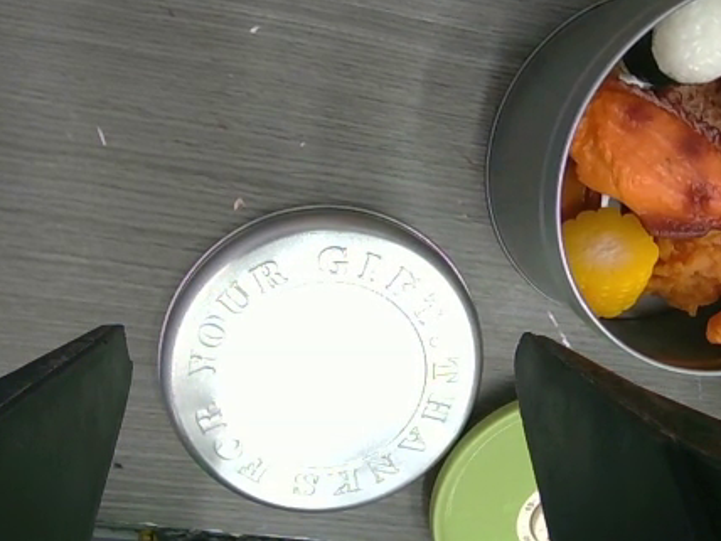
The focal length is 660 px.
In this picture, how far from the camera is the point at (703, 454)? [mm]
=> 82mm
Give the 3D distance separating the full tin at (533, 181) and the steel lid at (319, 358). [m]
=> 0.107m
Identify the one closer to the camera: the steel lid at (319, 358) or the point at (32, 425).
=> the point at (32, 425)
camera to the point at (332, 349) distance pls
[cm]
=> 26.4cm
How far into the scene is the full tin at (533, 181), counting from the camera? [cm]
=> 22.4cm
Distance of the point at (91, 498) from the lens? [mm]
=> 123mm
